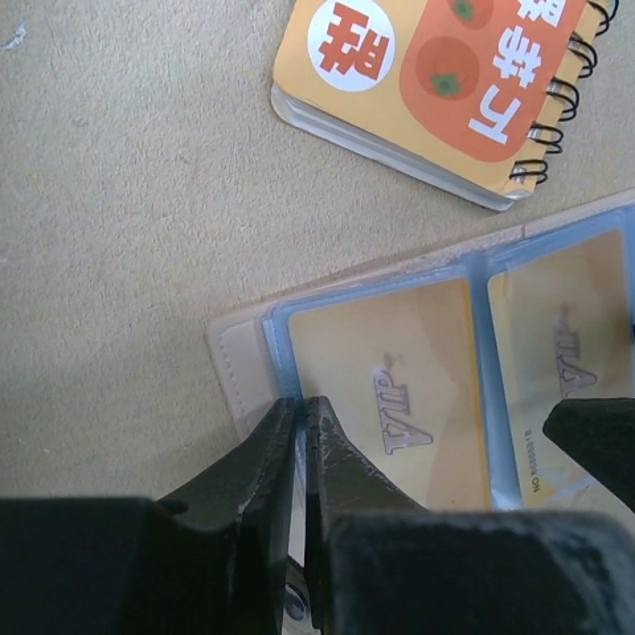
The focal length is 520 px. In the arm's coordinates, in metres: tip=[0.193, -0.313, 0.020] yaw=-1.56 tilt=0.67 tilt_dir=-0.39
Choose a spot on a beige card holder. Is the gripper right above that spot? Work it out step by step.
Beige card holder: at (238, 364)
Where the gripper would land: (297, 402)
Error right in the picture ≈ -0.016 m
Error up in the picture ≈ 0.013 m
Picture right, in the arm's axes = (cos(yaw), sin(yaw)) = (cos(-1.56), sin(-1.56)) = (0.011, -1.000)
Picture up, in the arm's axes = (-sin(yaw), cos(yaw)) = (1.000, 0.011)
Move = error right · picture right + error up · picture up = -0.016 · (0.011, -1.000) + 0.013 · (1.000, 0.011) = (0.013, 0.016) m
New position = tip + move = (0.193, -0.313) + (0.013, 0.016) = (0.206, -0.297) m
Length of the move = √(0.013² + 0.016²) = 0.021 m
Lined up (within 0.02 m)? 0.021 ≥ 0.02, so no
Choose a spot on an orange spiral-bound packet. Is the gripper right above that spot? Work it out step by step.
Orange spiral-bound packet: at (430, 80)
Where the gripper would land: (297, 402)
Error right in the picture ≈ 0.033 m
Error up in the picture ≈ 0.089 m
Picture right, in the arm's axes = (cos(yaw), sin(yaw)) = (cos(-1.56), sin(-1.56)) = (0.011, -1.000)
Picture up, in the arm's axes = (-sin(yaw), cos(yaw)) = (1.000, 0.011)
Move = error right · picture right + error up · picture up = 0.033 · (0.011, -1.000) + 0.089 · (1.000, 0.011) = (0.089, -0.032) m
New position = tip + move = (0.193, -0.313) + (0.089, -0.032) = (0.282, -0.345) m
Length of the move = √(0.089² + (-0.032)²) = 0.095 m
Lined up (within 0.02 m)? 0.095 ≥ 0.02, so no
